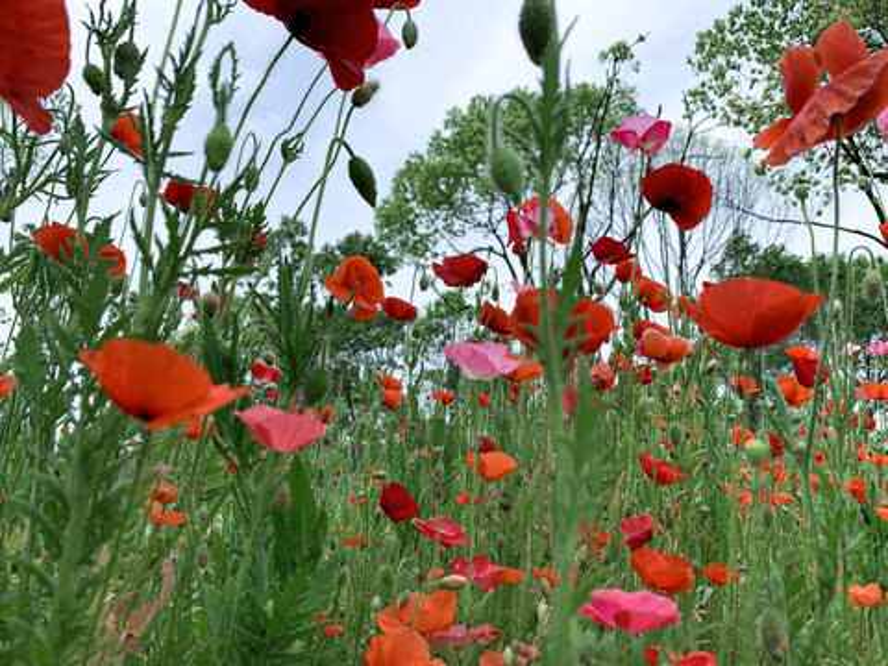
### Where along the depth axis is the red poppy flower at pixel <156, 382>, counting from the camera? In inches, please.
16.4 inches

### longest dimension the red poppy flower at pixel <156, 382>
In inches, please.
3.0 inches

